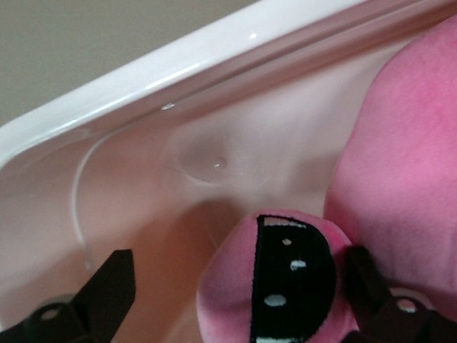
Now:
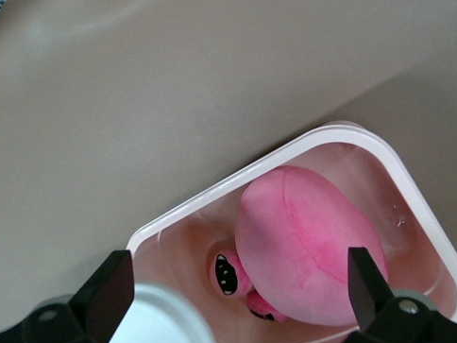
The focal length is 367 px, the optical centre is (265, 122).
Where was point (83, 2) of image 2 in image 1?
out of view
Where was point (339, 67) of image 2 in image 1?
out of view
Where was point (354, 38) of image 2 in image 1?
out of view
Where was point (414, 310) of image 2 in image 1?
on the gripper
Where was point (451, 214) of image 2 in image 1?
out of view
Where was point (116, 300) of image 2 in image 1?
on the gripper
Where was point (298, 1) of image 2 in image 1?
out of view
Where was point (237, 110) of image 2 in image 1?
out of view
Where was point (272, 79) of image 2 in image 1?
out of view
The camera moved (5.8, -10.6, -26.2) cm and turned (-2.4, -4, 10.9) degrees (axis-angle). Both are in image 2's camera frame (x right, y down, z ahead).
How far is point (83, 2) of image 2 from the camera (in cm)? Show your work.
In image 1: out of view, so can't triangulate
Depth ≈ 49.0 cm
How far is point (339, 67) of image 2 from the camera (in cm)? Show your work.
In image 1: out of view, so can't triangulate
Depth ≈ 44.2 cm
